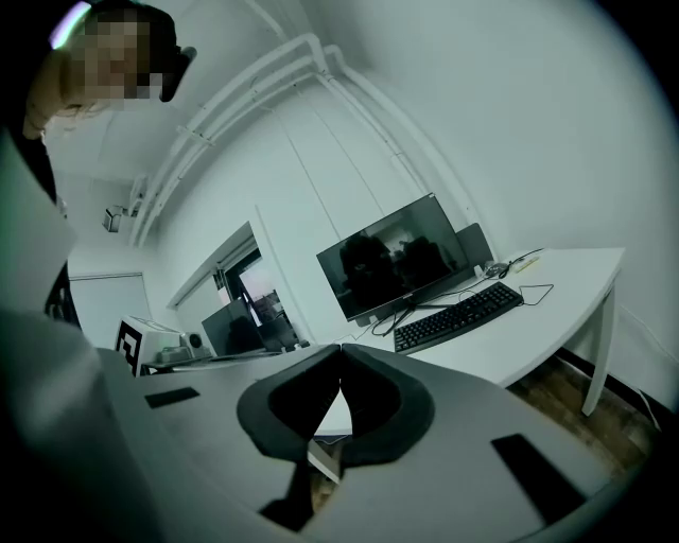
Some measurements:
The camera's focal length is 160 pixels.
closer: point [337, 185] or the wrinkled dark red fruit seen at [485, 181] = Not found.
can see the dark monitor = Y.
measured depth of point [404, 214] = 66.7 centimeters.
